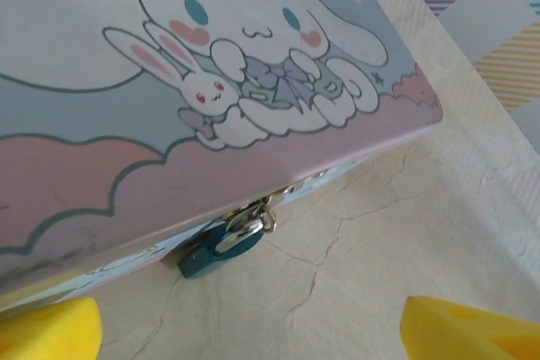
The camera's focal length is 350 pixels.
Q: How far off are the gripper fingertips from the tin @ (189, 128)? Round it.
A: 5 cm
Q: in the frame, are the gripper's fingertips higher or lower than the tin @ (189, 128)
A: lower
